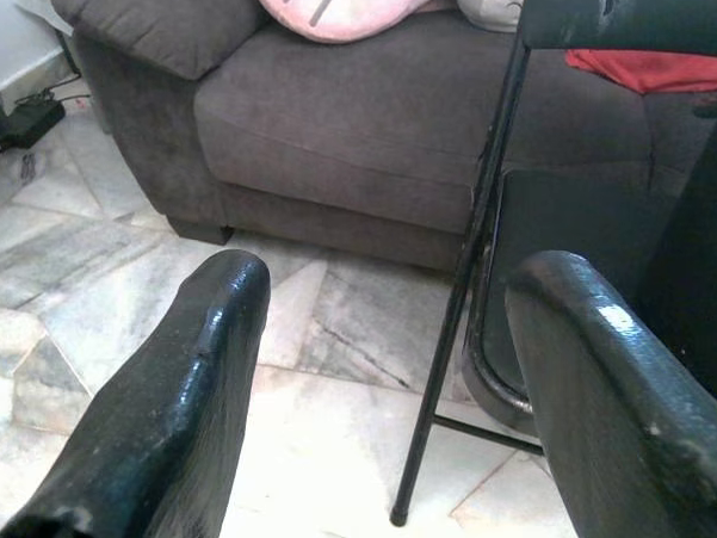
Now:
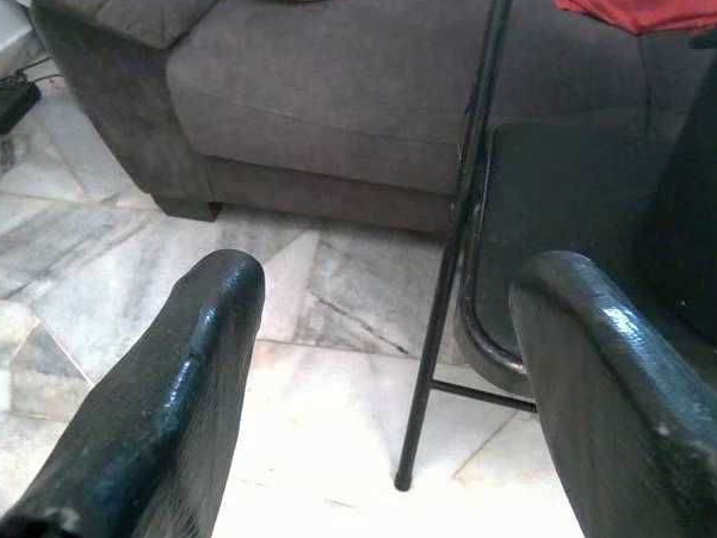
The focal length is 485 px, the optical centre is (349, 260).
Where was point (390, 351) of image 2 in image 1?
[391, 384]
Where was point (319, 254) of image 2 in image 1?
[325, 284]
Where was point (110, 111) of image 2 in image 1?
[136, 134]
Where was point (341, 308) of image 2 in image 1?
[345, 338]
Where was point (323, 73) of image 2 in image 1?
[345, 112]
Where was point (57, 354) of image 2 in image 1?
[62, 367]
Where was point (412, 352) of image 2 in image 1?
[413, 386]
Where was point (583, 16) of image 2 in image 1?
[593, 74]
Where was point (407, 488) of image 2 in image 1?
[403, 523]
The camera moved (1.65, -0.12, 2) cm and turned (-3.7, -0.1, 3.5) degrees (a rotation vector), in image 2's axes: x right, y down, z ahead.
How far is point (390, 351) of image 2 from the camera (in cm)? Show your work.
Match in image 1: (391, 384)
Lens distortion: small
Without the rotation = (391, 384) rotated by (3.7, 0.1, -3.5) degrees = (398, 348)
Disparity in x = 398 - 390 = 8 px, too small to triangulate
Depth by eye ≈ 83.5 cm
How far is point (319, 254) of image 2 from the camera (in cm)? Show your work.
Match in image 1: (325, 284)
Lens distortion: small
Without the rotation = (325, 284) rotated by (3.7, 0.1, -3.5) degrees = (326, 254)
Disparity in x = 326 - 319 = 7 px, too small to triangulate
Depth by eye ≈ 97.2 cm
